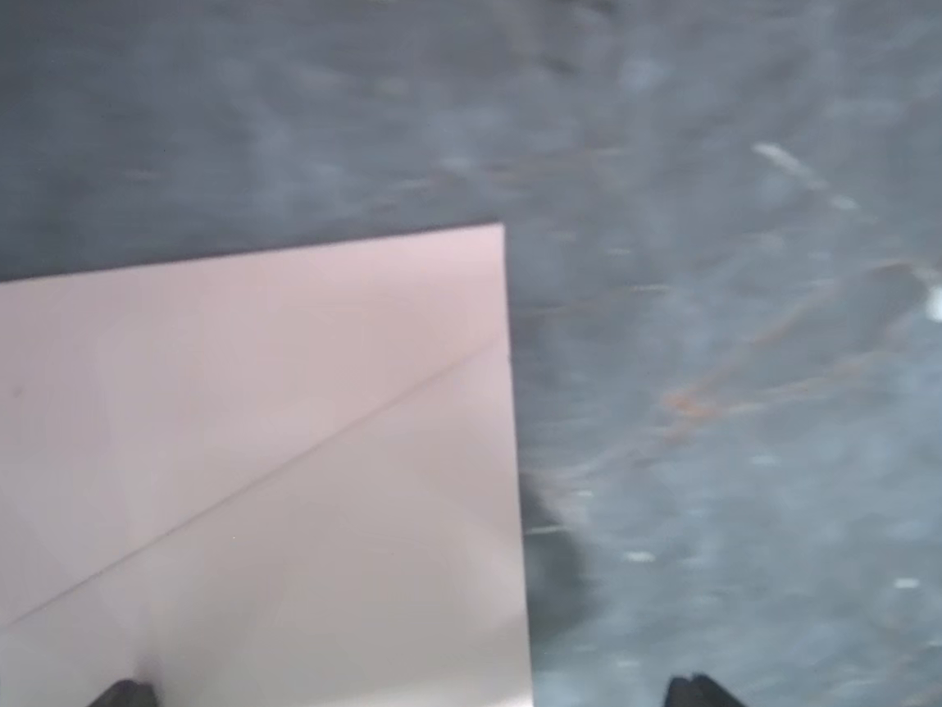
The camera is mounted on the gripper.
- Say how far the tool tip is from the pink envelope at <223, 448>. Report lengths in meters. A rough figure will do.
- Around 0.05m to the pink envelope.
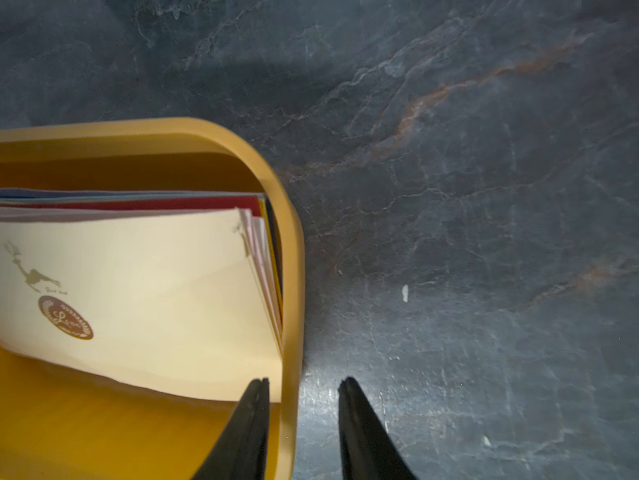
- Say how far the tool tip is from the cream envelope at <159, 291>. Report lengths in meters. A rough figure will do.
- Around 0.07m to the cream envelope at <159, 291>.
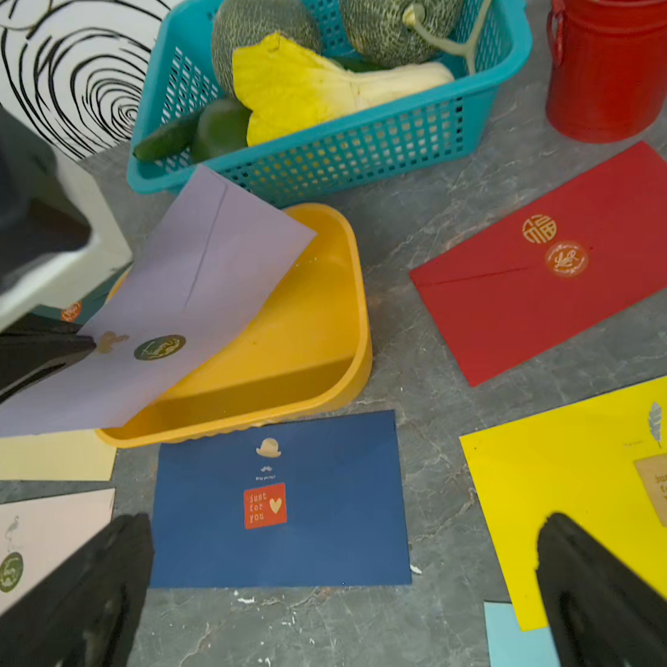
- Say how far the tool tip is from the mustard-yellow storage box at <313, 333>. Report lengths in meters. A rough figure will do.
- Around 0.28m to the mustard-yellow storage box.
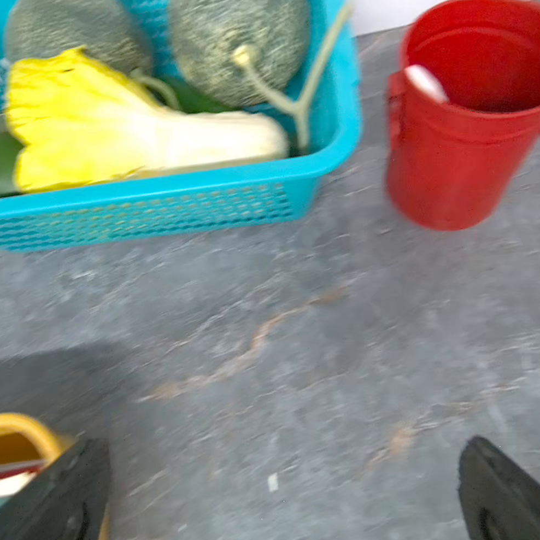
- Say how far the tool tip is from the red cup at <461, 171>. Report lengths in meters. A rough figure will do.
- Around 0.20m to the red cup.
